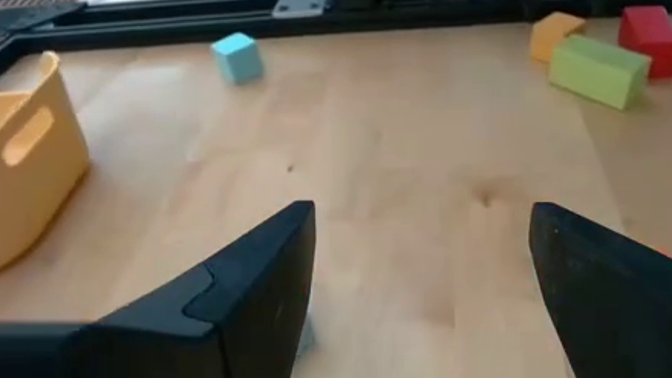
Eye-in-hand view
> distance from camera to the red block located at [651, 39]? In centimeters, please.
~36 centimeters
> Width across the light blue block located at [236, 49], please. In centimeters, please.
~3 centimeters
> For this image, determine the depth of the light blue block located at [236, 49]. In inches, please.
~16 inches
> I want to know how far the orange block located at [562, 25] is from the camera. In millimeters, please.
~387 millimeters
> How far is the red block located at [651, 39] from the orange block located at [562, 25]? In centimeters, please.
~6 centimeters
